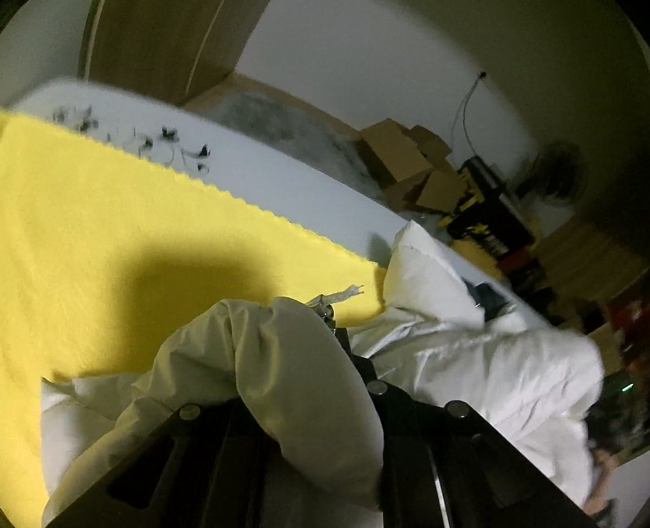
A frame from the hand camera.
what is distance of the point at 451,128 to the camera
About 50.4 inches
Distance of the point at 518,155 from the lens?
About 51.0 inches
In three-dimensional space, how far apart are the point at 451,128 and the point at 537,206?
About 40.9 inches
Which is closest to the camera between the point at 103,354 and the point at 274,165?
The point at 103,354
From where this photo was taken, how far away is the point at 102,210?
About 5.5 inches
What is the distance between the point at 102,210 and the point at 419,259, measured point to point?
About 10.1 inches
